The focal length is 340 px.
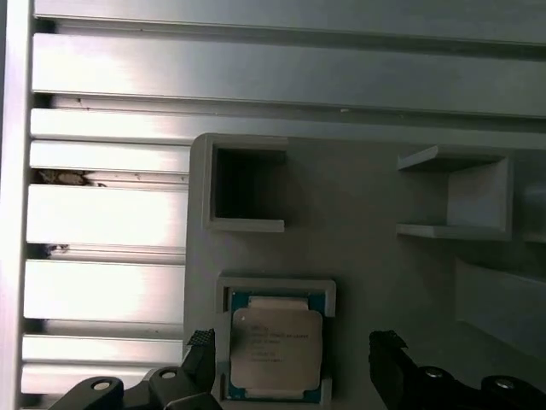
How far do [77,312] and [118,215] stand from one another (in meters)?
0.055

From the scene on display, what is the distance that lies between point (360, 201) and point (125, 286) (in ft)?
0.429

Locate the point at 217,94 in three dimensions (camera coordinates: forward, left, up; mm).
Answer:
(178, 29, 61)

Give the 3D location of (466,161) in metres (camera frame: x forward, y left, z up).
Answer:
(0.142, -0.082, 0.020)

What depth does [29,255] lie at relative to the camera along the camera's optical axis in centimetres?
17.8

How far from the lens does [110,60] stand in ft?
0.579

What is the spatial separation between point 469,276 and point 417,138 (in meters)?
0.076

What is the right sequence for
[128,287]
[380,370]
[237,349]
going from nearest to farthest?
[380,370], [237,349], [128,287]

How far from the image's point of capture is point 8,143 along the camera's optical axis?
0.175 metres

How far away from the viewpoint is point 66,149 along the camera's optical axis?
6.98 inches

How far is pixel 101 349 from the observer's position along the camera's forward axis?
0.178m

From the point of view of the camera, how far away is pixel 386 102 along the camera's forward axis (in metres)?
0.181

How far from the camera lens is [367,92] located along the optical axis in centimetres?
18.0

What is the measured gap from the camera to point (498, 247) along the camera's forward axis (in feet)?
0.578

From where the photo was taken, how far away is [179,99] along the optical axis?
178 millimetres

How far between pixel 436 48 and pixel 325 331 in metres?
0.163

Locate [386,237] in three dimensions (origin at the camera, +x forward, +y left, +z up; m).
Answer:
(0.174, -0.059, -0.015)

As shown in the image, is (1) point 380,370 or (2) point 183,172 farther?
(2) point 183,172

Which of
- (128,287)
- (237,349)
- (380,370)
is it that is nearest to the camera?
(380,370)

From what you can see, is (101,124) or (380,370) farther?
(101,124)

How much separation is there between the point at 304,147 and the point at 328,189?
0.025 meters

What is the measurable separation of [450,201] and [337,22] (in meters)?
0.111

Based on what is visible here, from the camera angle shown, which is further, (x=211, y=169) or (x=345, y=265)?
(x=345, y=265)
